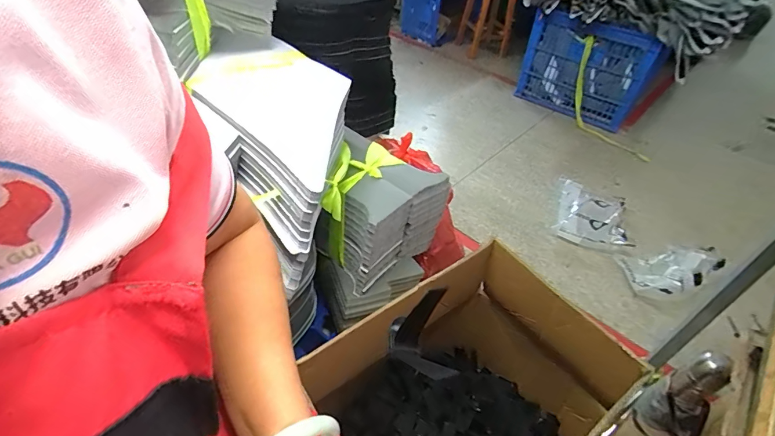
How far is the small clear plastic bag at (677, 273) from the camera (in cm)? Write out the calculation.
Edges: (626, 279), (726, 259)
True span ≈ 34.5 cm
Span in the image = √((726 - 626)² + (279 - 259)²) = 102 px
Focal length ≈ 410 px
Depth = focal length × true span / span in the image = 410 × 34.5 / 102 = 138.7 cm
